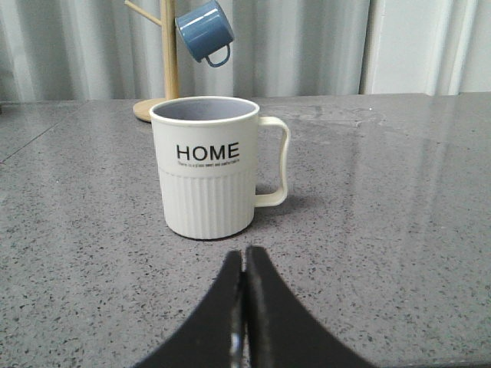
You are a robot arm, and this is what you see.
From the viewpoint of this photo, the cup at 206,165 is 10.5 in away.
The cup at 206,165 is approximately 4.1 in in width.
